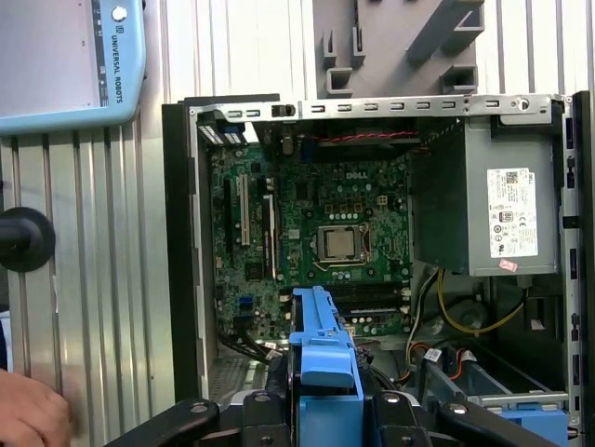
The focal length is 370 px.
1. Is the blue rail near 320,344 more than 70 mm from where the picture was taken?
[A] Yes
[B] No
[A]
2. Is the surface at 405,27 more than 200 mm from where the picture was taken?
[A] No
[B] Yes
[B]
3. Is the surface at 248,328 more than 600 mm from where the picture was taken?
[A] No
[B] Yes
[A]
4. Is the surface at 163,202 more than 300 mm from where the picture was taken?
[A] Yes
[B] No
[A]
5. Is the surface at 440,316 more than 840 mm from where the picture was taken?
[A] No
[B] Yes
[A]
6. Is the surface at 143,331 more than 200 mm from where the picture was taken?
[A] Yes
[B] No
[A]
